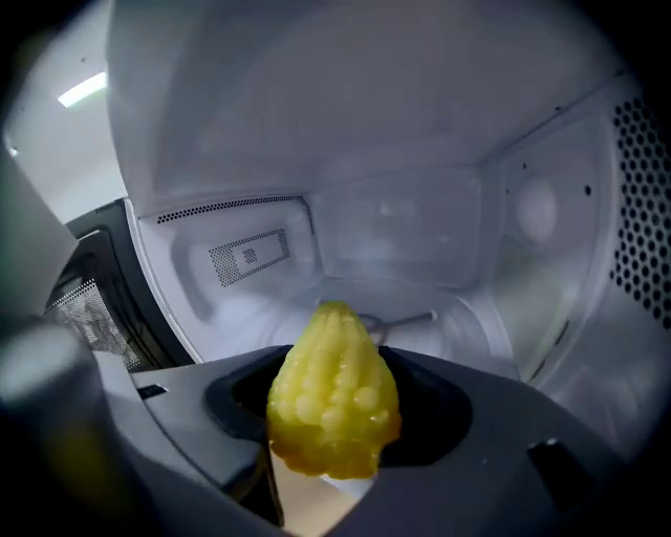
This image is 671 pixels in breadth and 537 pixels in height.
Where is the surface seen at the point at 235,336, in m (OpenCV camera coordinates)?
(-0.131, 0.088, 0.177)

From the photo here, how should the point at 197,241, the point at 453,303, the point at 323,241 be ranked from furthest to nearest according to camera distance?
the point at 323,241
the point at 453,303
the point at 197,241

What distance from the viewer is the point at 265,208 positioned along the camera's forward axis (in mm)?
221

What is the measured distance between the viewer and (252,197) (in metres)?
0.190

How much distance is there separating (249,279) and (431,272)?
27.4 cm

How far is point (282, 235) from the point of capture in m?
0.265

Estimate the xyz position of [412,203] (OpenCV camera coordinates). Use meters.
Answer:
(0.107, -0.091, 0.201)

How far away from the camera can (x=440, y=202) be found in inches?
7.07

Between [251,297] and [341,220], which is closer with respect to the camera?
[251,297]

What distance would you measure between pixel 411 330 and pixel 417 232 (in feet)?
0.451

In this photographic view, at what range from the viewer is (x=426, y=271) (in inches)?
8.80

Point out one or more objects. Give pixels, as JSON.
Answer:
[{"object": "perforated side wall", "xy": [640, 210]}, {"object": "corn", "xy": [333, 404]}]

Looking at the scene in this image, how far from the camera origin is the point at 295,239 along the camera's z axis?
0.288 meters

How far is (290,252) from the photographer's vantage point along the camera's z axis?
0.286 m

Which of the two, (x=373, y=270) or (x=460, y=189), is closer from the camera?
(x=460, y=189)

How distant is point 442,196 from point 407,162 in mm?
65

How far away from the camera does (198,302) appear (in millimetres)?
149

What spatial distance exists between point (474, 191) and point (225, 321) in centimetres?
35.8
